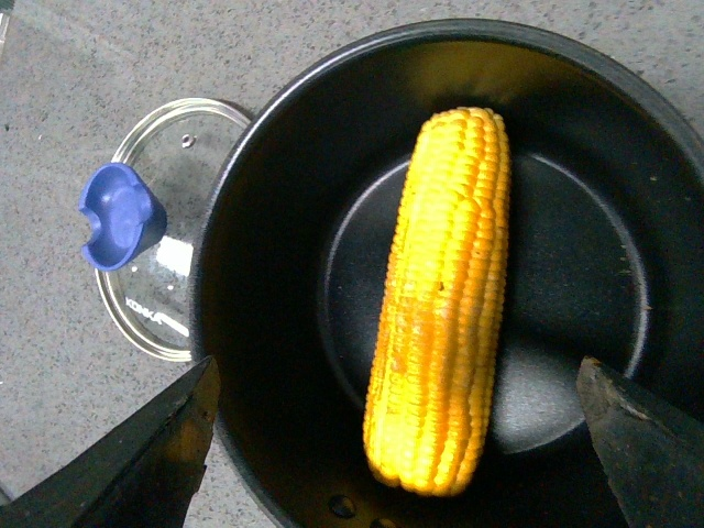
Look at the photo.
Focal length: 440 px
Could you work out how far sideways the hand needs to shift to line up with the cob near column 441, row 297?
1.0 in to the right
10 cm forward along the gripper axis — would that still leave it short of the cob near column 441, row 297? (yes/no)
no
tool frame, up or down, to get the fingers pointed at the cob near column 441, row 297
down
